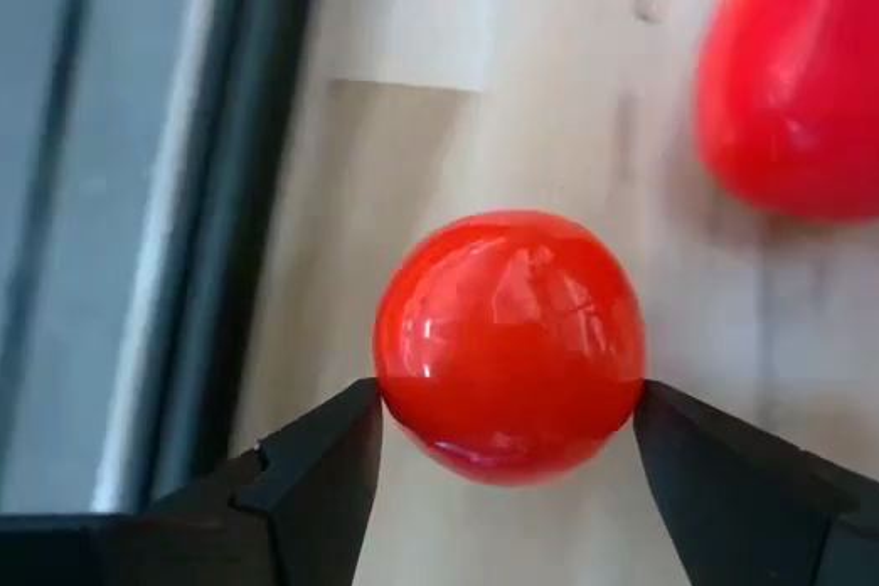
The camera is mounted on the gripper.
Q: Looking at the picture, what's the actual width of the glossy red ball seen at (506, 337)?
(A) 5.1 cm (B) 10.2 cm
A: A
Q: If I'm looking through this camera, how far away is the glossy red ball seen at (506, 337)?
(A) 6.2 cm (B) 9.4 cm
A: B
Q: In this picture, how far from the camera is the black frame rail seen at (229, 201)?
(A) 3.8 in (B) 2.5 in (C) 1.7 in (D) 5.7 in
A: D
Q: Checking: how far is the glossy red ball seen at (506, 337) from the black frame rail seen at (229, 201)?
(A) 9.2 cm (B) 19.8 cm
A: A
